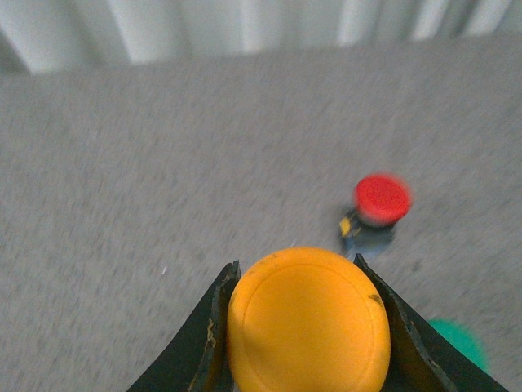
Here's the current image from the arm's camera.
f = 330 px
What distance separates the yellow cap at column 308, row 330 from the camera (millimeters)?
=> 73 millimeters
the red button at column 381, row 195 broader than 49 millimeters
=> no
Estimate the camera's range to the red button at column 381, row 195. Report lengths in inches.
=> 8.7 inches
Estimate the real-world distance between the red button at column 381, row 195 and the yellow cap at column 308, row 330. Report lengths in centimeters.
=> 16.8 centimeters
